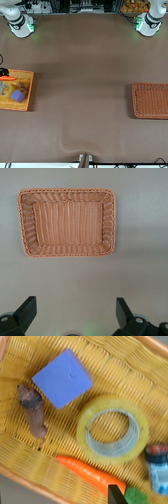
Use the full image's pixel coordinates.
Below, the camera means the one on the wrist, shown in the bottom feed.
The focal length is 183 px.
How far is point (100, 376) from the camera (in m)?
0.301
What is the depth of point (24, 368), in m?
0.294
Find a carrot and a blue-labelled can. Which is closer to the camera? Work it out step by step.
Carrot: pixel (91, 474), depth ≈ 34.2 cm
Blue-labelled can: pixel (162, 470), depth ≈ 30.0 cm
Depths: 30.0 < 34.2
Answer: blue-labelled can
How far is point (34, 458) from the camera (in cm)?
34.1
